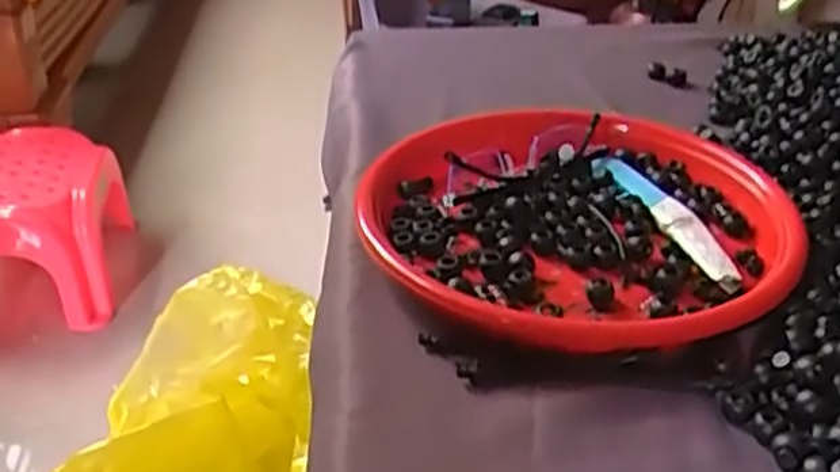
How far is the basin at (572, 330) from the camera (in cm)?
54.4
